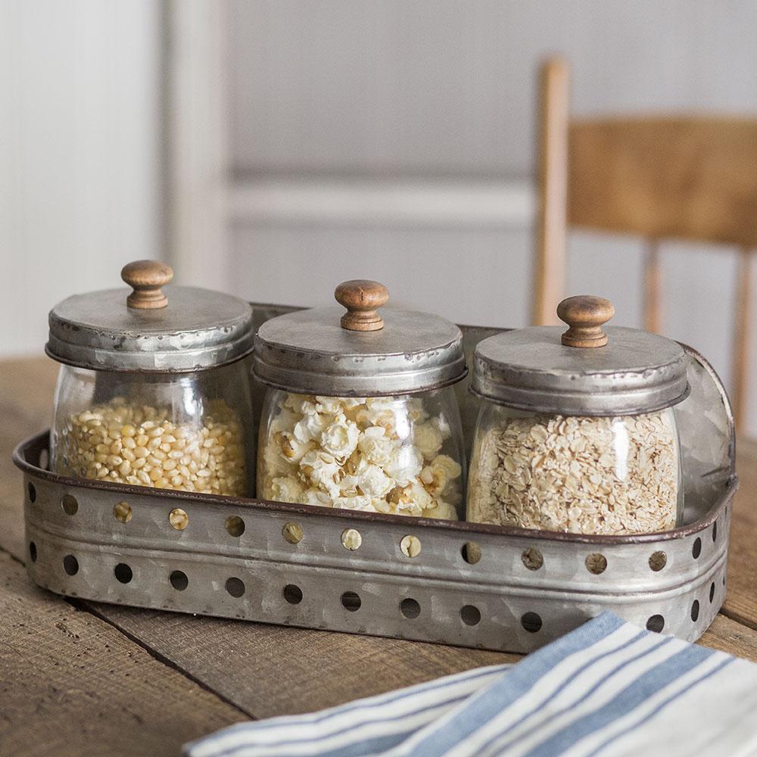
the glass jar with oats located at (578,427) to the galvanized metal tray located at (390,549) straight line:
11.6 cm
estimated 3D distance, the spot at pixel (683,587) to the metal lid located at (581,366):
12.5 cm
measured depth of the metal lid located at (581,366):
77.6 cm
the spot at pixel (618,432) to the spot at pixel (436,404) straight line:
10.6 cm
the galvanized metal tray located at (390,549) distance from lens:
80.6 cm
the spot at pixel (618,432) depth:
78.3 cm
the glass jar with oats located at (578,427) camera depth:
78.0 cm
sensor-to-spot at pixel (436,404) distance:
83.9 cm
